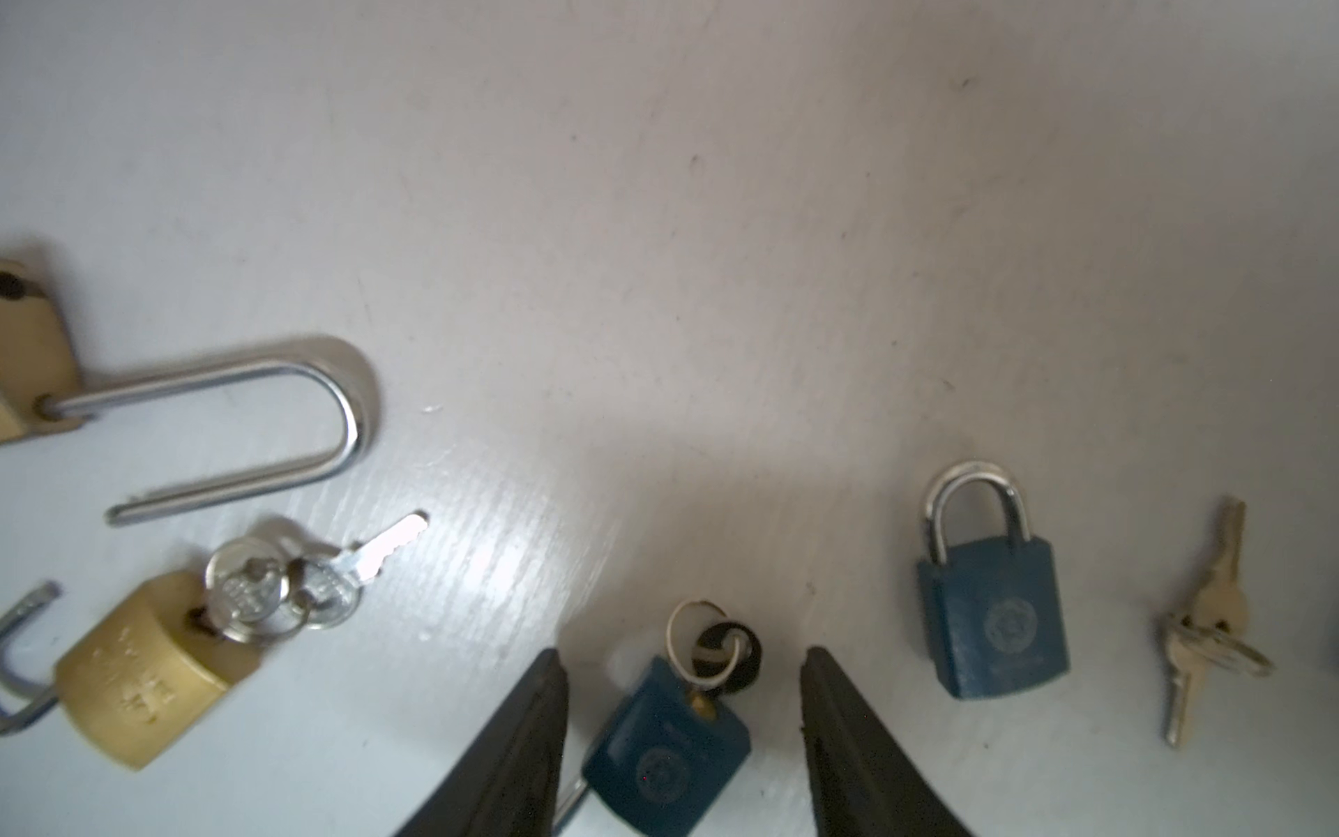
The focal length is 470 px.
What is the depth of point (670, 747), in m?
0.089
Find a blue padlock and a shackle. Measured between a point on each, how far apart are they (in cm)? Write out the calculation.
Blue padlock: at (671, 745), depth: about 8.9 cm
Shackle: at (969, 472), depth: about 9.5 cm
Gap in the image plane: about 7.7 cm
Depth gap = 9.5 - 8.9 = 0.6 cm
Total distance = sqrt(gap in the image plane^2 + depth gap^2) = sqrt(7.7^2 + 0.6^2) = 7.7 cm
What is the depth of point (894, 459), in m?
0.097
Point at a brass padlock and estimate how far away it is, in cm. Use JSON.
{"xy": [146, 672], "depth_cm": 8.5}
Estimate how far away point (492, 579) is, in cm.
9.6
